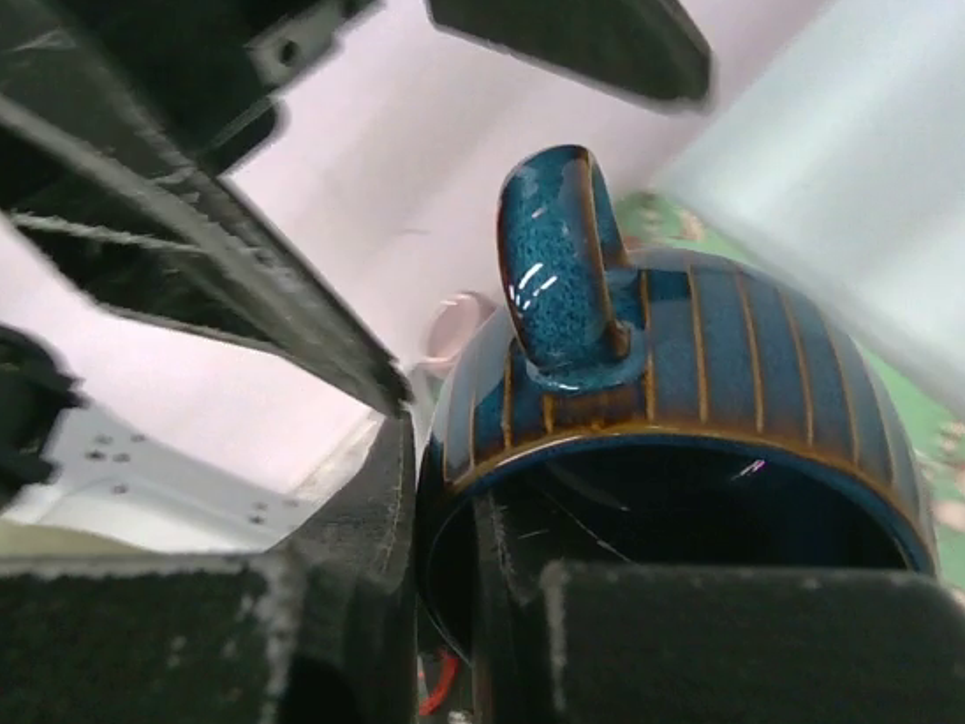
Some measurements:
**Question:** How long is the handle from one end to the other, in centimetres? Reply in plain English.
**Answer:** I make the handle about 3cm.

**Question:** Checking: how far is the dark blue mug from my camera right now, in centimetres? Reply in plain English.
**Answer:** Depth: 10cm.

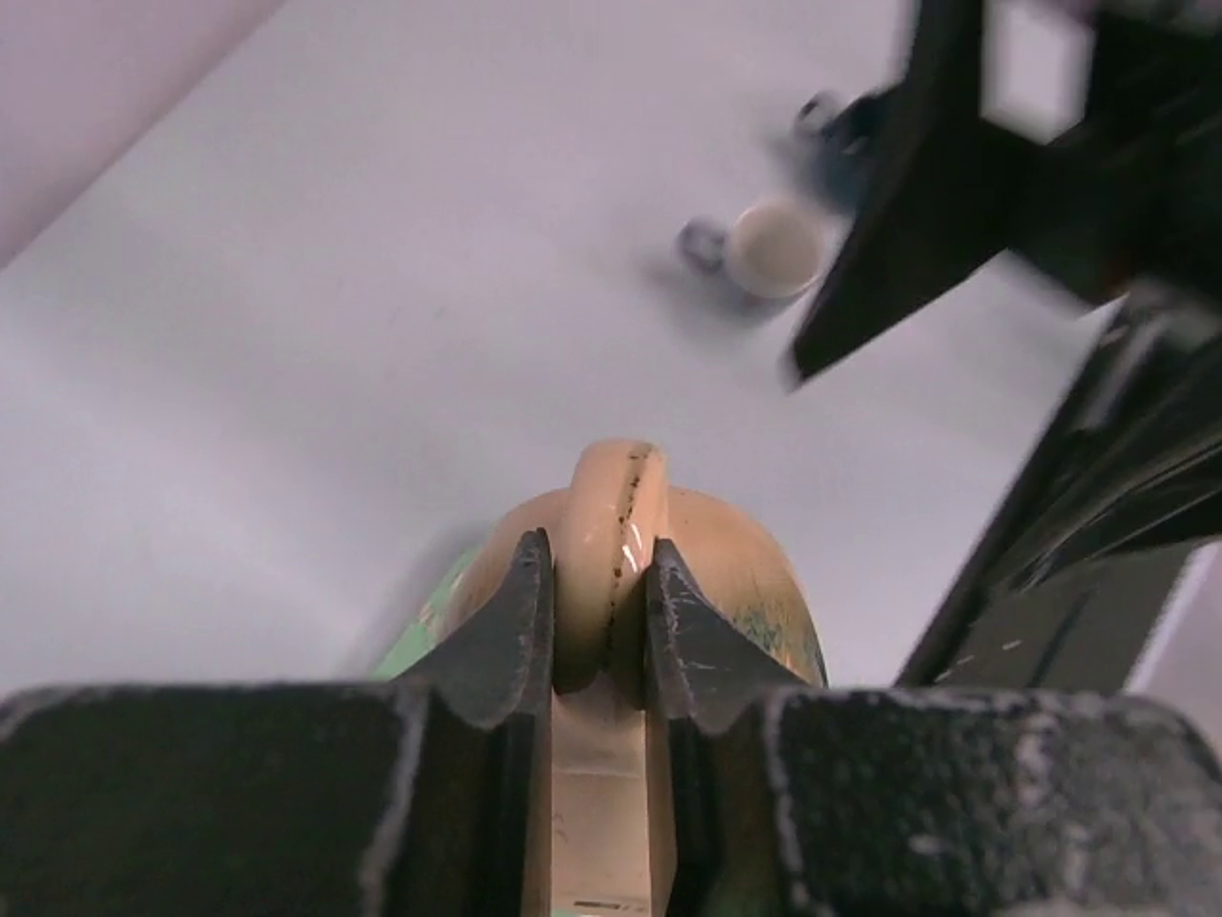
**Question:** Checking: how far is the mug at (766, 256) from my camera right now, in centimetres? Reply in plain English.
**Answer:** Depth: 51cm.

